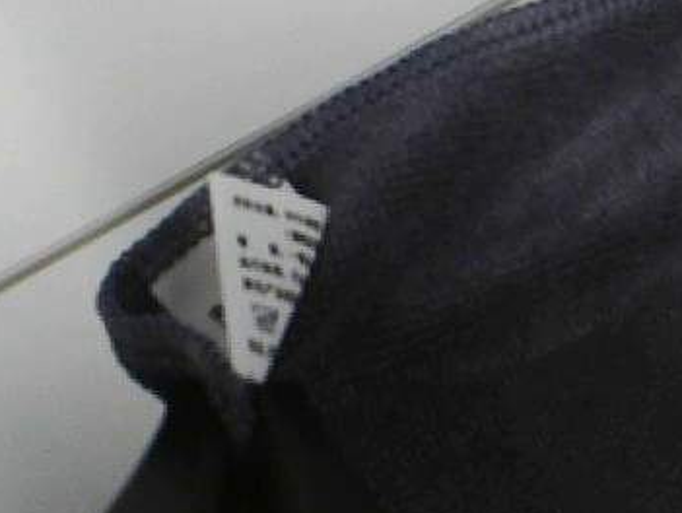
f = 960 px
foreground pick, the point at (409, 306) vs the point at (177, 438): point at (177, 438)
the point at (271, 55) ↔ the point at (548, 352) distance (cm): 9.8
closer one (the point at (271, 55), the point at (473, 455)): point at (473, 455)
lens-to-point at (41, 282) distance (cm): 22.1
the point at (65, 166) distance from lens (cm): 23.0
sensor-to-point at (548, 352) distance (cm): 21.7
